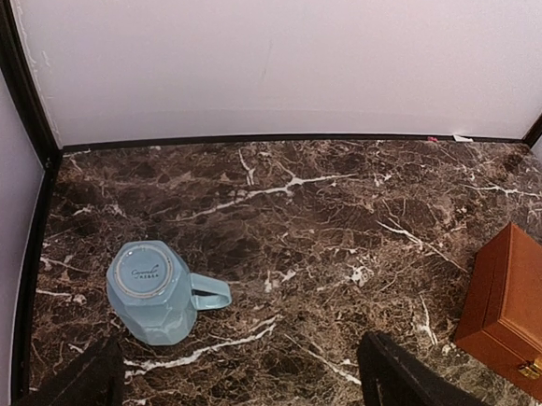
How far does the hand need to go straight ahead to be even with the box at (482,332)?
4.5 inches
I'm aiming for the box at (482,332): left or right from here?
right
